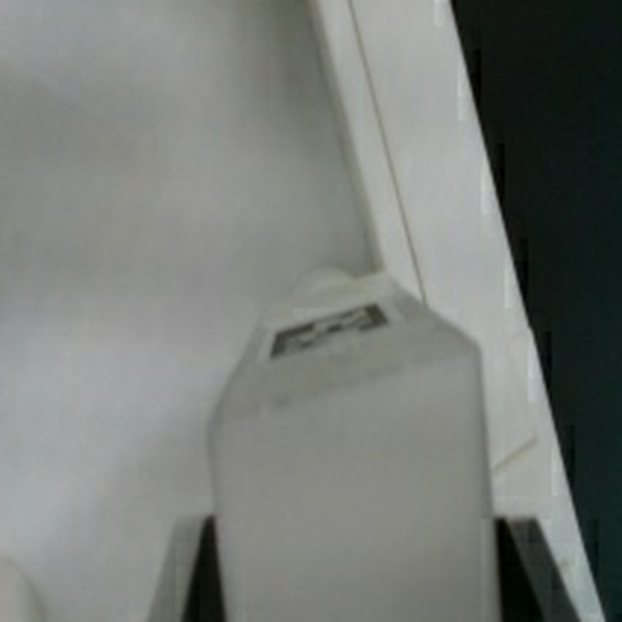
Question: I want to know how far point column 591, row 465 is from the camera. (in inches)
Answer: The camera is 5.6 inches from point column 591, row 465.

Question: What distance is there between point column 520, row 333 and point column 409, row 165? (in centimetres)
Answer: It's about 3.7 centimetres.

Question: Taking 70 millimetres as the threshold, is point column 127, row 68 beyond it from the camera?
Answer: yes

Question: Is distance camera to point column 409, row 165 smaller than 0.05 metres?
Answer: no

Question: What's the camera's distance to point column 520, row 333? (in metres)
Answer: 0.115 metres or so.

